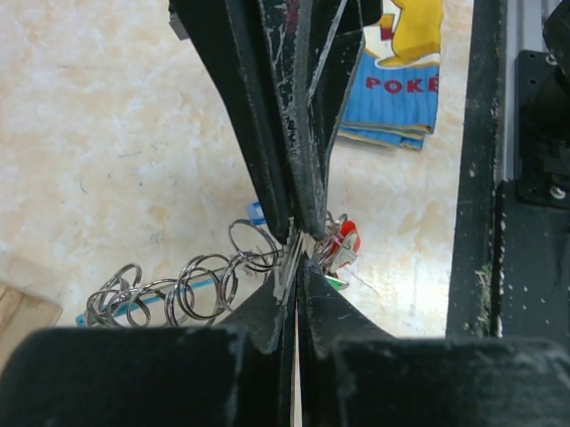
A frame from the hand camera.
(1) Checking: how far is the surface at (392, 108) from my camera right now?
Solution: Maybe 0.391 meters.
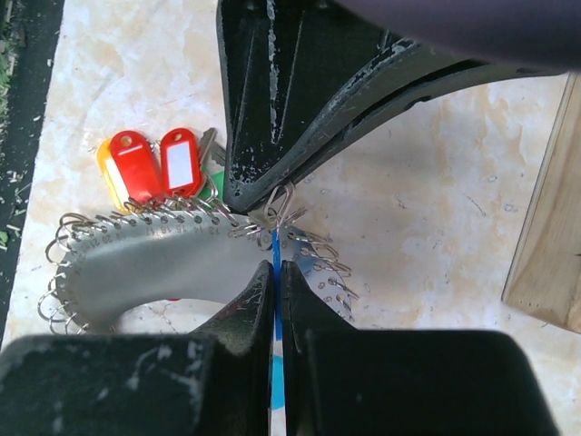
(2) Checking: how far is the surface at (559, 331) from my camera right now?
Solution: Maybe 0.259 meters.
